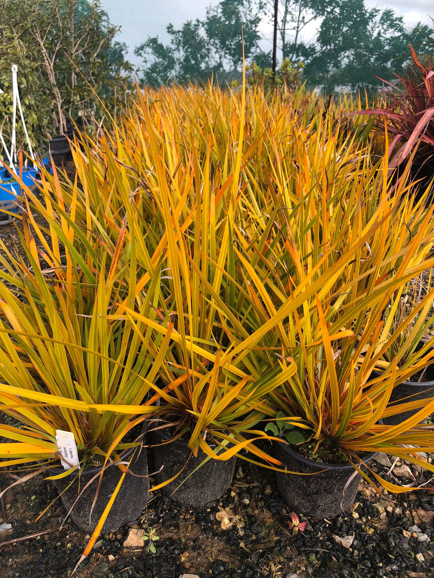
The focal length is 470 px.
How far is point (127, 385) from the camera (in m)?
0.794
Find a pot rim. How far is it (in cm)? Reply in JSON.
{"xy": [327, 465], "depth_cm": 82.1}
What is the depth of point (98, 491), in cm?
81.8
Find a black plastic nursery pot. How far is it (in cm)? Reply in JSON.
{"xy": [109, 481], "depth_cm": 83.5}
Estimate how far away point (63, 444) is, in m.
0.753
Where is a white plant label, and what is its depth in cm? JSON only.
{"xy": [67, 448], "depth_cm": 75.6}
